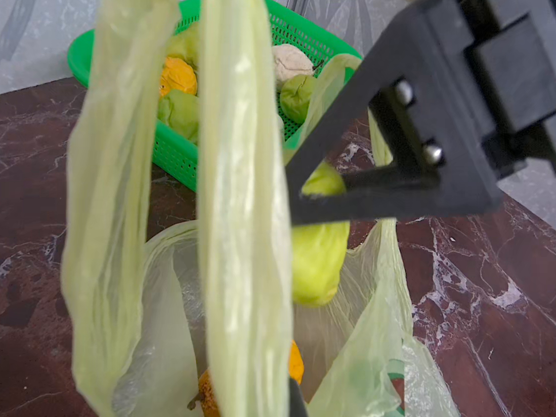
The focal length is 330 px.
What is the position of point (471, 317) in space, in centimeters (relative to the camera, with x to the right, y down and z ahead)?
(23.5, 12.4, 40.7)

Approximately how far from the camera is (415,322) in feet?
1.247

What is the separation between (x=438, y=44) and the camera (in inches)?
3.95

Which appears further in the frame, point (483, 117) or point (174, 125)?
point (174, 125)

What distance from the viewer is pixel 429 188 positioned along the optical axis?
0.114 metres

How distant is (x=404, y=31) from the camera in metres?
0.101

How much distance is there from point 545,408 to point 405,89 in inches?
16.79

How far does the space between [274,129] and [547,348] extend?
0.513 meters

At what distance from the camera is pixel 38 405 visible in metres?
0.245

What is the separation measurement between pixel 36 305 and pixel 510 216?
65.7 centimetres

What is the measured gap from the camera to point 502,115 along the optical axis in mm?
103

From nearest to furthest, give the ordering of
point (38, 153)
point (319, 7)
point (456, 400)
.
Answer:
point (456, 400), point (38, 153), point (319, 7)

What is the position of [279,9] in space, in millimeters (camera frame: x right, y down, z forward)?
(2, -315, 559)

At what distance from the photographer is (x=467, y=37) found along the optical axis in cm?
10.0

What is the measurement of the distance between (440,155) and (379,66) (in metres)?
0.034

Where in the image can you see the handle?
(240,169)

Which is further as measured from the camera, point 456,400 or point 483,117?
point 456,400

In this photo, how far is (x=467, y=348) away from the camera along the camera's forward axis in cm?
37.8
